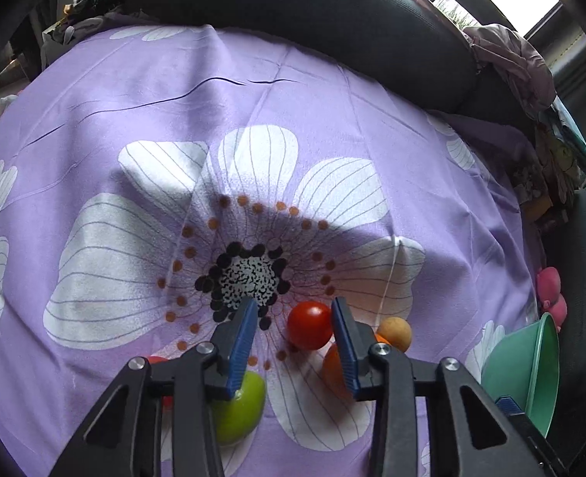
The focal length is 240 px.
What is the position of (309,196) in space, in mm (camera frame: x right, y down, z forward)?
(10, -25, 139)

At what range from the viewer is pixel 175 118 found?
0.515 ft

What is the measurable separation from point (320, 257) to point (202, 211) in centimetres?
6.9

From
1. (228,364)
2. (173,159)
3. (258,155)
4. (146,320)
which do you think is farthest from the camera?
(258,155)

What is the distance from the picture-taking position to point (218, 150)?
0.426 ft

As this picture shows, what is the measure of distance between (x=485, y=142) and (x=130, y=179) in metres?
0.60

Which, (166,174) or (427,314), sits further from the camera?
(427,314)

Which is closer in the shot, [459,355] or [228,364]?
[228,364]

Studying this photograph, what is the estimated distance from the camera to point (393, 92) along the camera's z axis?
0.34 metres

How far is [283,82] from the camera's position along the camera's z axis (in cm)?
21.9

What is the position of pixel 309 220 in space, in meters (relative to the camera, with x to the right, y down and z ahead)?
(0.009, -0.010, 0.130)

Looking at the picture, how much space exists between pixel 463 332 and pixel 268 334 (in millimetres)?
157

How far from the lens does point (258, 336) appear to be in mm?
122

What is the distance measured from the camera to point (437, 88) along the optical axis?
334 mm

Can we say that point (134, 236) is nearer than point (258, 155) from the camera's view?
Yes

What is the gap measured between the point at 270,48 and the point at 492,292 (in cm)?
43.9

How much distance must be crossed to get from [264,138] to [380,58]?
1.080 ft

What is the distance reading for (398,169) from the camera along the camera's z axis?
0.22m

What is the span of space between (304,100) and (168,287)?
0.21 m

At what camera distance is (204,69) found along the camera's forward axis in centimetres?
17.9

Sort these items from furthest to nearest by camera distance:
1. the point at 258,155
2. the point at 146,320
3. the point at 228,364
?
the point at 258,155 → the point at 146,320 → the point at 228,364

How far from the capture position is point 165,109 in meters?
0.16

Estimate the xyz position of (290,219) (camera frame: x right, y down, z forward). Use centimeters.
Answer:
(-0.1, -1.0, 12.7)
